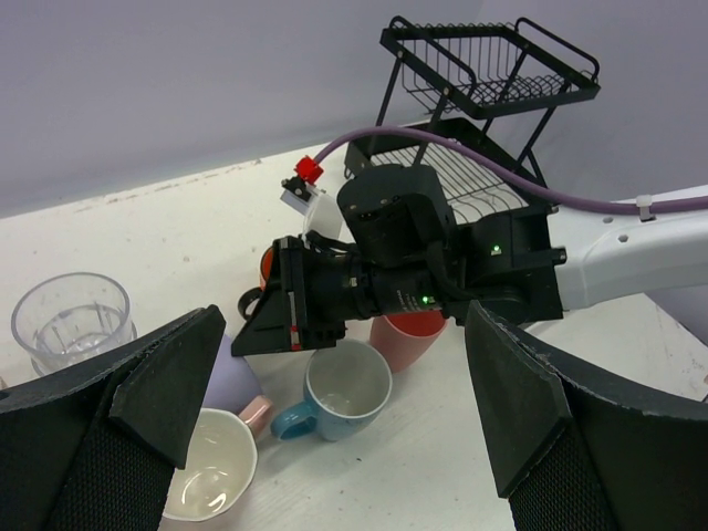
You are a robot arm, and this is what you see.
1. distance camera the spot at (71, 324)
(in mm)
roughly 394 millimeters
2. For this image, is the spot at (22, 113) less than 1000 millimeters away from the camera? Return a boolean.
true
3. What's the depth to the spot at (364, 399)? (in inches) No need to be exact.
roughly 18 inches
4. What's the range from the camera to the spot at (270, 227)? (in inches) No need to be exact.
roughly 25 inches
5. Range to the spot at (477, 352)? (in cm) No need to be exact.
roughly 13 centimeters
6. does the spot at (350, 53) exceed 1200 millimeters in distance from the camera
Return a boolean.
false
